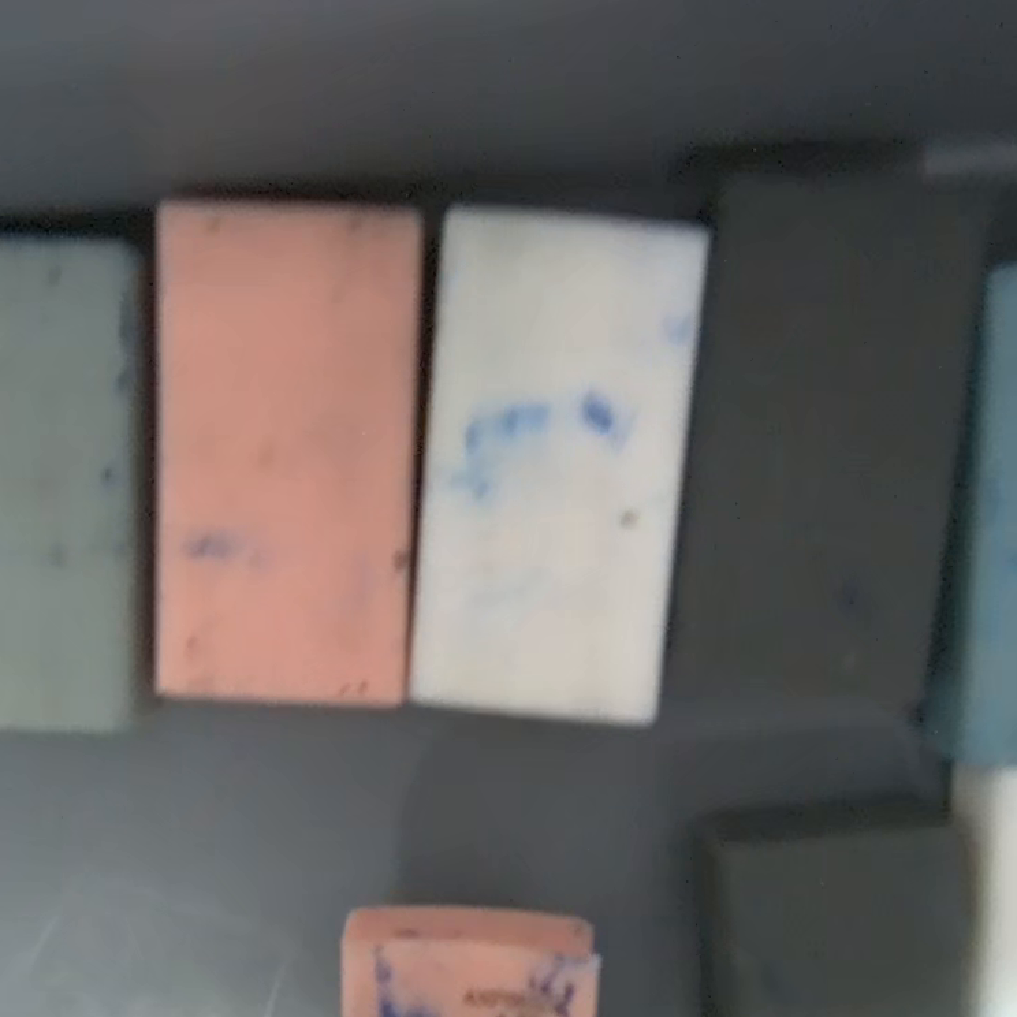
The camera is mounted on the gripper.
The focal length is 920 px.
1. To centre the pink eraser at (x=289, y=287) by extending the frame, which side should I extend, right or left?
Left
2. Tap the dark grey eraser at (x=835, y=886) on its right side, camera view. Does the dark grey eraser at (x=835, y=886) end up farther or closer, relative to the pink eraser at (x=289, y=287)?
Closer
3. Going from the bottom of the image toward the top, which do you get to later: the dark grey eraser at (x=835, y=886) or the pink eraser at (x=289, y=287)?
The pink eraser
